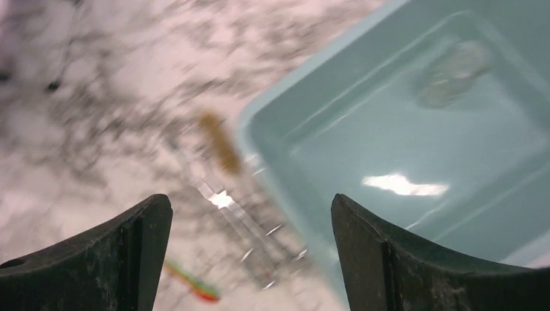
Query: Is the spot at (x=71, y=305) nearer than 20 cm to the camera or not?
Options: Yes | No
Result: Yes
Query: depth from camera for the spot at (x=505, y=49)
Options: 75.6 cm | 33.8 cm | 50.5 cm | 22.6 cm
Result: 33.8 cm
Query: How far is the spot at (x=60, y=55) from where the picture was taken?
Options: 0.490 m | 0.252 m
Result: 0.490 m
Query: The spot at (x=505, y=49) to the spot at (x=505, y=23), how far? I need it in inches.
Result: 1.1 in
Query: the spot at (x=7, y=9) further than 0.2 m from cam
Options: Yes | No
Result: Yes
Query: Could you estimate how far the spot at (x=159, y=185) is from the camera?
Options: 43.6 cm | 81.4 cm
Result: 43.6 cm
